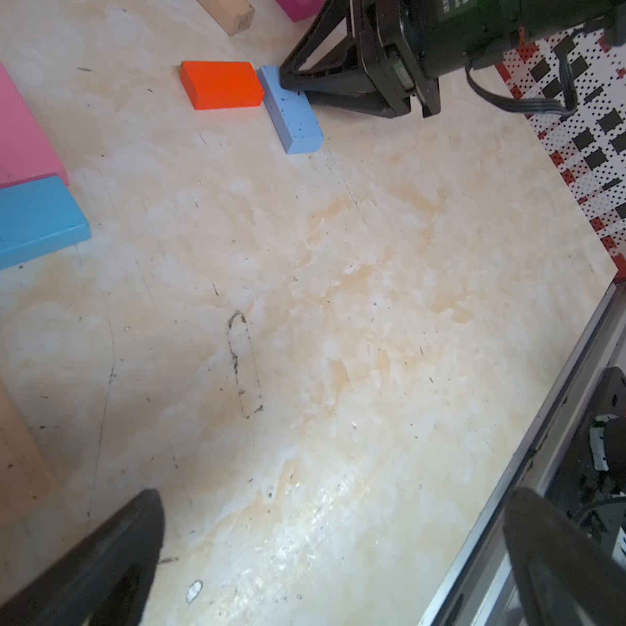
End to end, the orange block located at [221, 83] spans about 5cm.
In camera coordinates, the orange block located at [221, 83] has a depth of 24cm.
